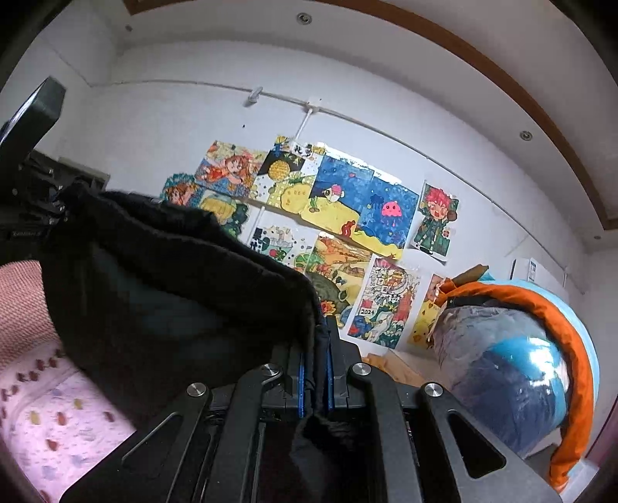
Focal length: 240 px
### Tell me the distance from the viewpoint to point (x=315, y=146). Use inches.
Estimated at 40.5 inches.

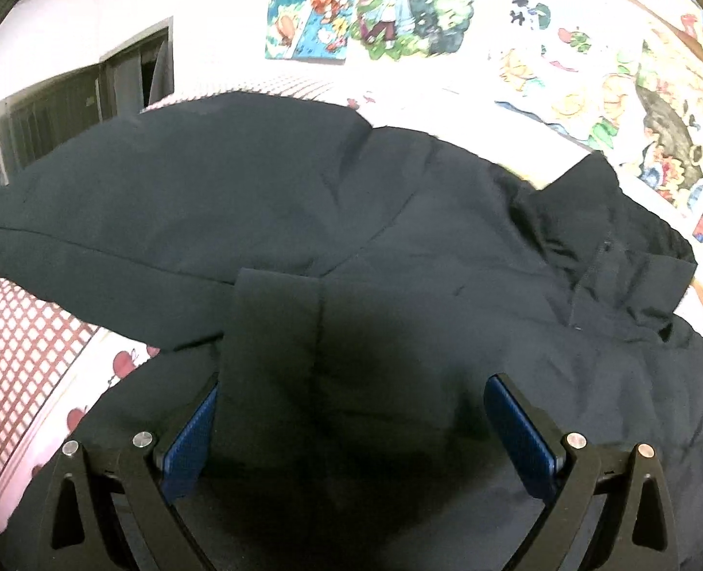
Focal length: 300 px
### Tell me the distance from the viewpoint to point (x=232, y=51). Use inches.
Estimated at 25.7 inches.

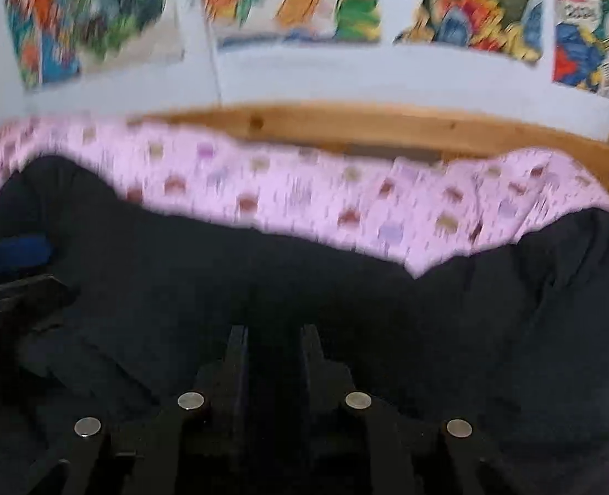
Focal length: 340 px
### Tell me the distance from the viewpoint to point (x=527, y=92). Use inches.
Estimated at 15.8 inches.

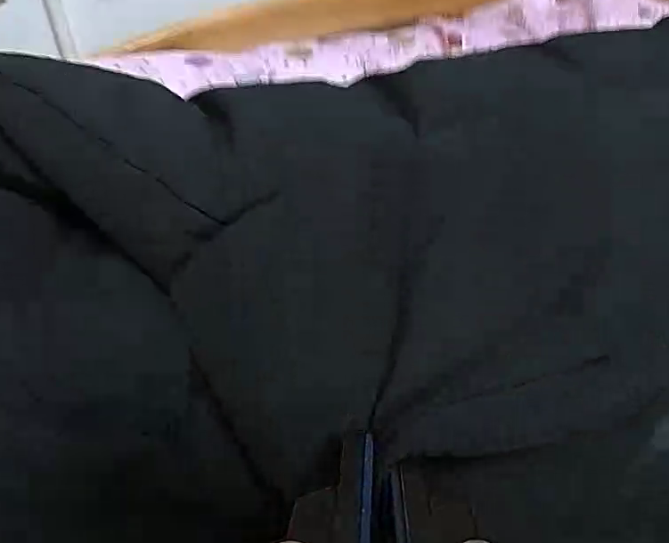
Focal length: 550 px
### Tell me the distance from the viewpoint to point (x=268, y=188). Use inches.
Estimated at 5.7 inches.

